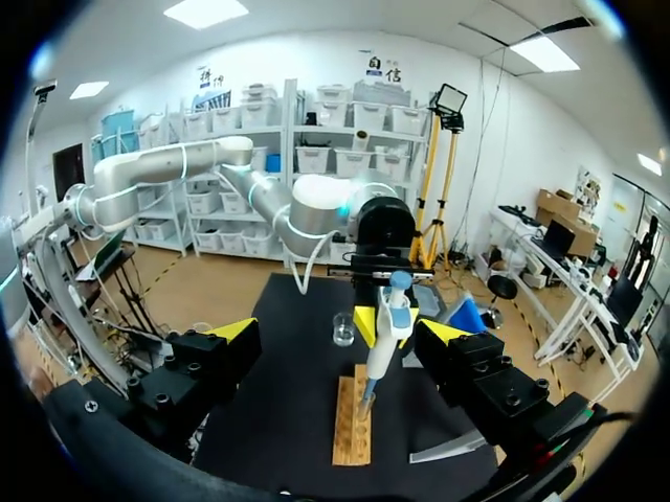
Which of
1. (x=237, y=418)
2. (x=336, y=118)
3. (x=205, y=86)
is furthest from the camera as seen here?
(x=205, y=86)

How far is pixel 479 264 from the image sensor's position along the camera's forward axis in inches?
87.95

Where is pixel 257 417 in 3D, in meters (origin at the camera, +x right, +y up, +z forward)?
(-0.192, -0.401, 0.371)

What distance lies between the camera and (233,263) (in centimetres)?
222.2

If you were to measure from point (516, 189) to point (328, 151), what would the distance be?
99.24 inches

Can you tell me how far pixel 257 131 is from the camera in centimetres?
164.4

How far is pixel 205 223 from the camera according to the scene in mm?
2292

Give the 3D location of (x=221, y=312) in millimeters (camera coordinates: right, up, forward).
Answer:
(-980, -550, 1586)

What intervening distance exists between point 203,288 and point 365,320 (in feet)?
6.92

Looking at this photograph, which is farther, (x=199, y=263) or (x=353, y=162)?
(x=199, y=263)

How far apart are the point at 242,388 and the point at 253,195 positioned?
0.50 meters

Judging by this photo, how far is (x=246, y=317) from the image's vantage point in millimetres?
1580

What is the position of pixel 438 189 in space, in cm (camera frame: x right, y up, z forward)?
(111.9, 63.8, 228.3)

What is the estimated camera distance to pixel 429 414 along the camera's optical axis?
0.39 meters

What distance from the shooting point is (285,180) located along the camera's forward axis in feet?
5.99

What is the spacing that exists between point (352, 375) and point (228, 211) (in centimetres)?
202.8

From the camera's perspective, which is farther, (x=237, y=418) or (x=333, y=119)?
(x=333, y=119)

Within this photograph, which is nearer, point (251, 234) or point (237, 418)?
point (237, 418)

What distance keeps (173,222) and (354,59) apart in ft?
9.91

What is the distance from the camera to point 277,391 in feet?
1.47

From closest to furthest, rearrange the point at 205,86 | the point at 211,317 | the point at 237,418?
the point at 237,418
the point at 211,317
the point at 205,86

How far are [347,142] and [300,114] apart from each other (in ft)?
1.80

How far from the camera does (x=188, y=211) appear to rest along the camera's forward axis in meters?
1.99
